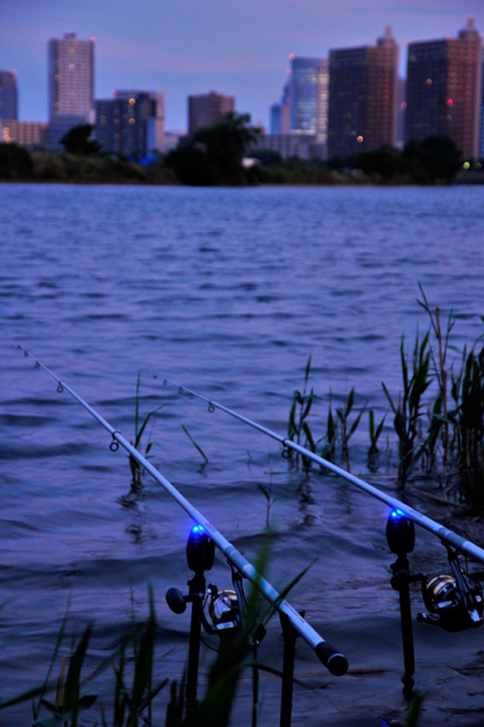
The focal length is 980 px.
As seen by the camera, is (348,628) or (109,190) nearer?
(348,628)

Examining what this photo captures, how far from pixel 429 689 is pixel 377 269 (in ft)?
55.0

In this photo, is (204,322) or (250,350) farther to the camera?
(204,322)

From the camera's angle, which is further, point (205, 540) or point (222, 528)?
point (222, 528)

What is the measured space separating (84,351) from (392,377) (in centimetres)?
303

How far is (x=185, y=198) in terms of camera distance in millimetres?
62844

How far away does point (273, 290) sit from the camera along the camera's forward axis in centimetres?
1565

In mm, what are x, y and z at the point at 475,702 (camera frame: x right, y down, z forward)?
(677, 983, 2850)

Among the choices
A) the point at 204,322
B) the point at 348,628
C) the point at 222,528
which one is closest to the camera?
the point at 348,628

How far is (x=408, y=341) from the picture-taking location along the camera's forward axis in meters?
10.5

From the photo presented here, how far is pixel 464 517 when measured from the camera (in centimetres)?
471

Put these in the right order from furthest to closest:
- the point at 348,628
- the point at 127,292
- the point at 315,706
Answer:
the point at 127,292, the point at 348,628, the point at 315,706

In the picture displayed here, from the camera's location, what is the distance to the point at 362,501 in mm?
5113

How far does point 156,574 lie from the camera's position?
401 centimetres

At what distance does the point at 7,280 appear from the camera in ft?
51.9

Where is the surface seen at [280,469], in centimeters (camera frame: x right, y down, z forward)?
(22, 61, 567)

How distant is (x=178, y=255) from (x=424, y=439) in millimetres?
16182

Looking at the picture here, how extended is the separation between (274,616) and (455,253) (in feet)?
66.8

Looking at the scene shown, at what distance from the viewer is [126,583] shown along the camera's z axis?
3887 millimetres

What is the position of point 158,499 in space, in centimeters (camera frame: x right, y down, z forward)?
(-43, 69, 501)

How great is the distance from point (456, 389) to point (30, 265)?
47.5 ft

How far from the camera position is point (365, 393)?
311 inches

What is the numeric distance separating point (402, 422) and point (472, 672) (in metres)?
2.08
